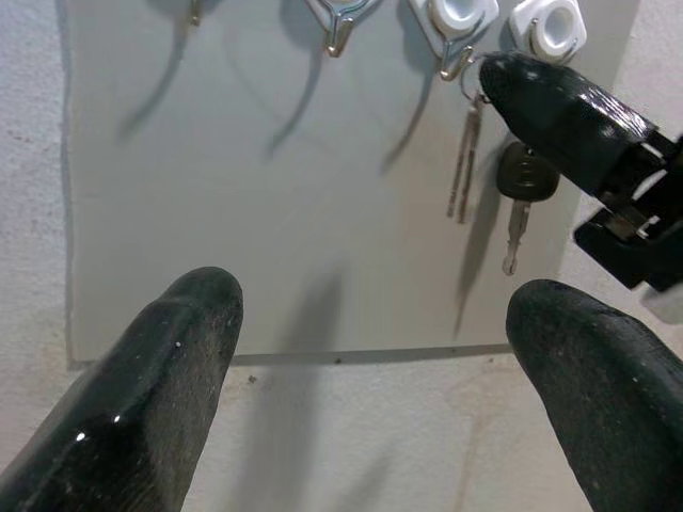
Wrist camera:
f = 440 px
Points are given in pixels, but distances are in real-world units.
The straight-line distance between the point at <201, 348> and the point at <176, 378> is 1.0 cm.
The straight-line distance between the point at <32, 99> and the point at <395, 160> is 16.3 cm.
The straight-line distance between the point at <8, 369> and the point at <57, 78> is 13.5 cm.
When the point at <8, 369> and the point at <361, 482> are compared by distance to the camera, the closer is the point at <8, 369>.
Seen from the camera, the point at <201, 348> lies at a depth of 7.4 cm.
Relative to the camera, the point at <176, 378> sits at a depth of 6.5 cm.
